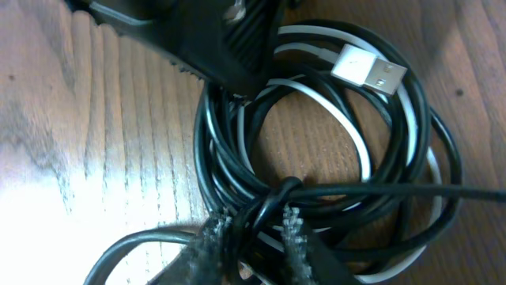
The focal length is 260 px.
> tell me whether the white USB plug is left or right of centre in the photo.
right
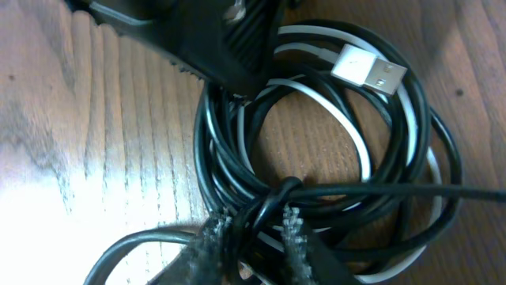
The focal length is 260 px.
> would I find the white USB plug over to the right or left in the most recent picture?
right
